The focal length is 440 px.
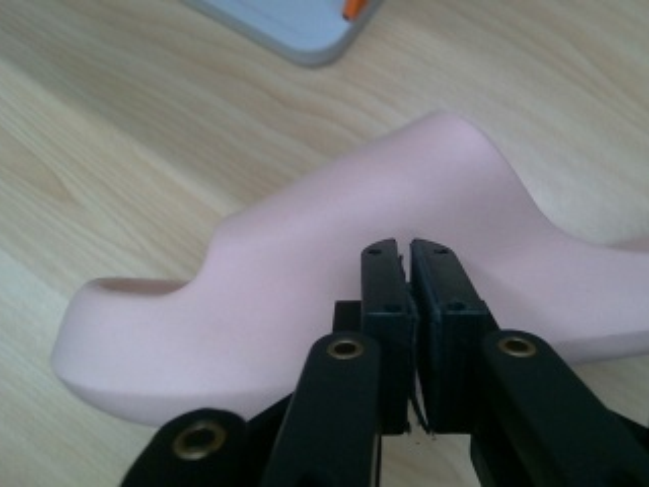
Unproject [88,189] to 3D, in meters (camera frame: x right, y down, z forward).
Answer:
(-0.121, -0.028, 0.239)

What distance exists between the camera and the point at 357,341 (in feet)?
0.24

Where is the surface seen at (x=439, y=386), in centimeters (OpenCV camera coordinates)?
(2.0, 2.5, 7.6)

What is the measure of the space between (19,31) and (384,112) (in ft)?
0.70

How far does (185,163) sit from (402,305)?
0.19 m

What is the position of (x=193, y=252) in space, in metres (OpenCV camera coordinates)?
(-0.065, 0.005, 0.227)

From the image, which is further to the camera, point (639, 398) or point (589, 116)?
point (589, 116)

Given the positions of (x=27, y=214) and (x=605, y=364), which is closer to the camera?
(x=605, y=364)

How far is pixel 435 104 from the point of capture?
23.9 centimetres

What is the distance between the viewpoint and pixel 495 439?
67 mm

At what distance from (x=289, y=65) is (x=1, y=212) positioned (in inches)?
6.59

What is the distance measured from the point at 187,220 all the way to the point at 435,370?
0.18 meters

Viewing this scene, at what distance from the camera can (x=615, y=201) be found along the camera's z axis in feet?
0.72

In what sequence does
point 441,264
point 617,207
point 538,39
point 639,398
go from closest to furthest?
point 441,264, point 639,398, point 617,207, point 538,39

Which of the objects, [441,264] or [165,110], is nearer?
[441,264]

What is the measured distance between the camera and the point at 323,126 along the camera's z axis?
24.0 cm

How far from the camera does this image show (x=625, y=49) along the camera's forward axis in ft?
0.79

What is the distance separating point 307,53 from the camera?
239 mm

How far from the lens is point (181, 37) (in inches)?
10.19

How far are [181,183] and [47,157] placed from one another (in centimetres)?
7.3

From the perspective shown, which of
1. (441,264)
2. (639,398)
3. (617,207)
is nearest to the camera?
(441,264)

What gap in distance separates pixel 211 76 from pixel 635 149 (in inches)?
9.36

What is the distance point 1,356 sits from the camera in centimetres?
22.1
